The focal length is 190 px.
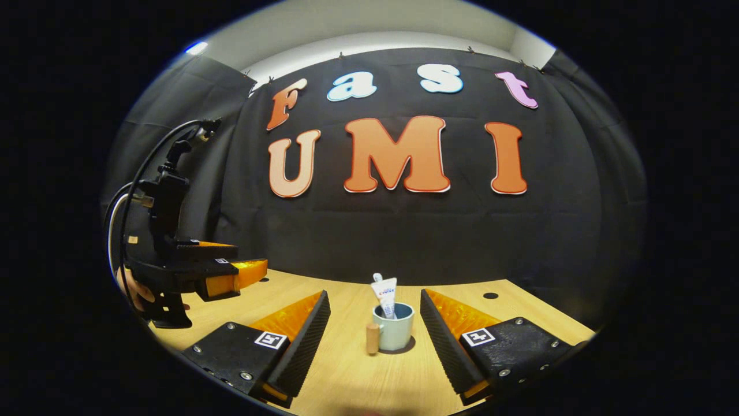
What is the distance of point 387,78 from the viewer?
0.58m

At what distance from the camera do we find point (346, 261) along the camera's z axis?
2.206ft

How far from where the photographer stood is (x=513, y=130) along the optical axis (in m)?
0.46

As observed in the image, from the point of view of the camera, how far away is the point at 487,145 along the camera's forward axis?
50.2 centimetres

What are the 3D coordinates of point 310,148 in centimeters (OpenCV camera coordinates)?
(-25.2, -30.4, 68.9)

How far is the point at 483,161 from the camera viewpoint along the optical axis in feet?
1.68

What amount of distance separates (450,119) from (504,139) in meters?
0.21

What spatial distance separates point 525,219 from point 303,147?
0.92 m

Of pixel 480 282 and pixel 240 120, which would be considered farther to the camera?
pixel 240 120

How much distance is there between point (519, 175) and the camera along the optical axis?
0.47 meters

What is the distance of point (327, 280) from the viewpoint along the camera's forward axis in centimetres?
67.1

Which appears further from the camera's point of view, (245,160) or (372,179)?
(245,160)

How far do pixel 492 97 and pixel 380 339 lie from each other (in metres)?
0.94

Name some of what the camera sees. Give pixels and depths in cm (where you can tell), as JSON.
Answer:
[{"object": "wooden desktop", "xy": [357, 375]}, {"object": "pale blue-green cup", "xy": [394, 328], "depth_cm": 25.4}, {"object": "white toothpaste tube", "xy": [384, 293]}, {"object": "wooden handle", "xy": [372, 338], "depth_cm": 24.5}]

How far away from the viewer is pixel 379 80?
0.59 metres

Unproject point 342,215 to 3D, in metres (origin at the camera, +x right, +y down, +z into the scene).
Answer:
(-0.110, 0.007, 0.669)

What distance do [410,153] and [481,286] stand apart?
0.58 metres
